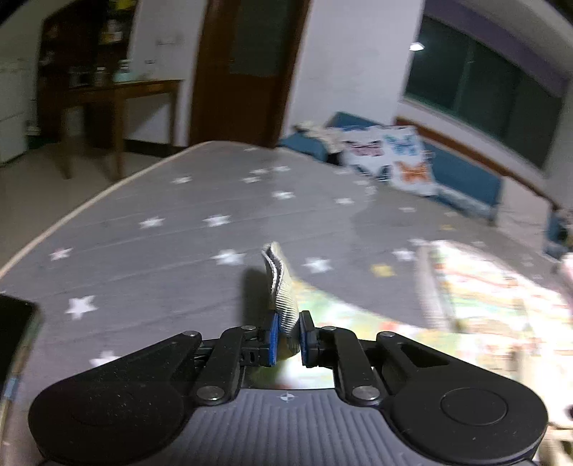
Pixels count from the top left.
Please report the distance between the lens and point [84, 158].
Approximately 204.4 cm
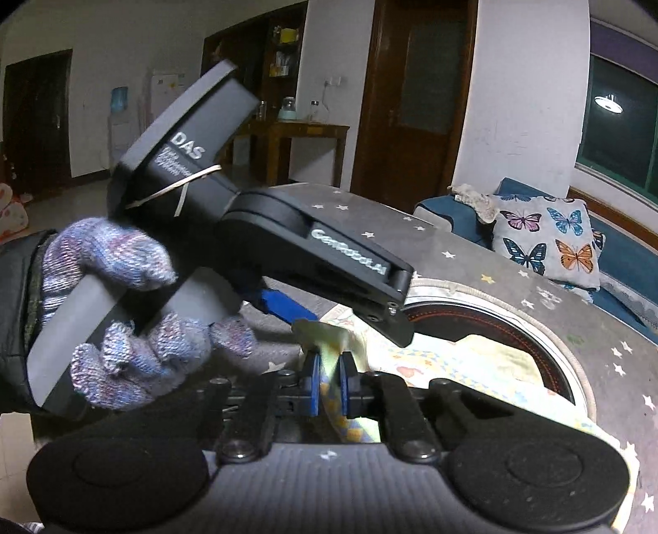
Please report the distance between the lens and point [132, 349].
Approximately 9.6 cm
